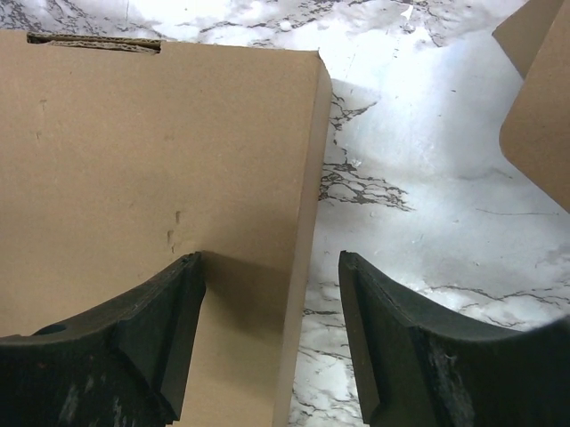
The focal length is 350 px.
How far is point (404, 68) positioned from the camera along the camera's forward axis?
0.17 metres

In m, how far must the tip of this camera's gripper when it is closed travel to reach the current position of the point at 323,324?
0.08

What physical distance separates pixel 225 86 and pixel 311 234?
89 mm

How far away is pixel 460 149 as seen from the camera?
0.17 meters

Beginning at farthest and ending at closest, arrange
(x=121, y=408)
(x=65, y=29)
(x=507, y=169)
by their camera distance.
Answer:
1. (x=65, y=29)
2. (x=507, y=169)
3. (x=121, y=408)

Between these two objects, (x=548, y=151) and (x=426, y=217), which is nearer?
(x=548, y=151)

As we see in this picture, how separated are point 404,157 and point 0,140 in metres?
0.19

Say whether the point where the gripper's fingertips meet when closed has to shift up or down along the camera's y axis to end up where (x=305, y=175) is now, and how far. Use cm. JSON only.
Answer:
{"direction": "up", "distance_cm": 3.5}

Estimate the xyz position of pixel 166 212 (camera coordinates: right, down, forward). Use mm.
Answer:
(-50, -2, 144)

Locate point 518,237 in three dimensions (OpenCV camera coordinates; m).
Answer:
(0.119, 0.011, 0.179)

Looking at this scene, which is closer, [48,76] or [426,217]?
[48,76]

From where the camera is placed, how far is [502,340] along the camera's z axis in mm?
42

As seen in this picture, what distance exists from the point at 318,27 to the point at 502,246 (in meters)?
0.15

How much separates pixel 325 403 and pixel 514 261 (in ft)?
0.46

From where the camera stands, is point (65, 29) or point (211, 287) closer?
point (211, 287)

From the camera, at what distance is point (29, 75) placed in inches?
5.67

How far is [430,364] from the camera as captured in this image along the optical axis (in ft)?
0.19

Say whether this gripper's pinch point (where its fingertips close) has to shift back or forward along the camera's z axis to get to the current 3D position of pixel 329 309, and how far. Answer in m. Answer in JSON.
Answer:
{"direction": "forward", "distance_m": 0.059}

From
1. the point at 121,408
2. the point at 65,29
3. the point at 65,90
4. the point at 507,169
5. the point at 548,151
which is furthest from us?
the point at 65,29

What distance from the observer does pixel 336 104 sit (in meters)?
0.18

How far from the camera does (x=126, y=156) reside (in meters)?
0.14

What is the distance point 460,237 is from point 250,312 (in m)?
0.12

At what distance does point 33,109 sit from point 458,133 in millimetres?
196

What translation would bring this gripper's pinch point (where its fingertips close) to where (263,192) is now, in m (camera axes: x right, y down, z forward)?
(-0.004, -0.028, -0.015)

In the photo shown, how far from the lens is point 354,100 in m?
0.18

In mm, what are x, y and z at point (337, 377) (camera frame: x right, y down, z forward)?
(31, 101, 217)

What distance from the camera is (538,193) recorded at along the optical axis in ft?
0.57
